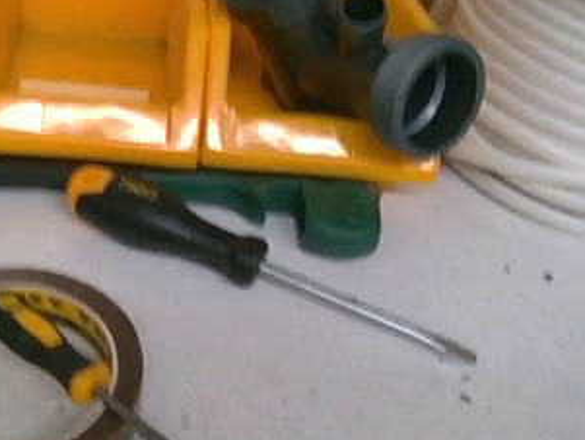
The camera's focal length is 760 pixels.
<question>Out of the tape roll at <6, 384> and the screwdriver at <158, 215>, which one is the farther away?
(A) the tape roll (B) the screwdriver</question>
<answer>(B) the screwdriver</answer>
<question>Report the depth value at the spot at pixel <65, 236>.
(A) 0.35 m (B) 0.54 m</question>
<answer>(A) 0.35 m</answer>
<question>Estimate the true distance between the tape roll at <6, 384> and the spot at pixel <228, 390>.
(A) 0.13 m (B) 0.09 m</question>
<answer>(B) 0.09 m</answer>
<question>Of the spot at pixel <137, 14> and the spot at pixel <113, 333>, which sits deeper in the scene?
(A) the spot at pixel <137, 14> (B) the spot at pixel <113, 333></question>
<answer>(A) the spot at pixel <137, 14></answer>
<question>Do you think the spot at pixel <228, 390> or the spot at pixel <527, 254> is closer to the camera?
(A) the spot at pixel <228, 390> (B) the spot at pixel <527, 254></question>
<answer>(A) the spot at pixel <228, 390></answer>
